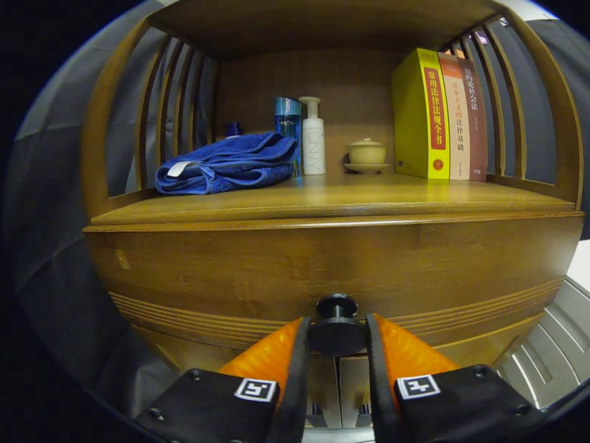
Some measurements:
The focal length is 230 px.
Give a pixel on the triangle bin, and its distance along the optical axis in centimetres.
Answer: This photo doesn't show any triangle bin.
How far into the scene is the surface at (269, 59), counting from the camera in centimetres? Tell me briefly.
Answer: Somewhere near 45.2cm.
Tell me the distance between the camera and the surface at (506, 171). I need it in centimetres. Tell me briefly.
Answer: 26.2cm, roughly.
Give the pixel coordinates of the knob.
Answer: (338, 324)
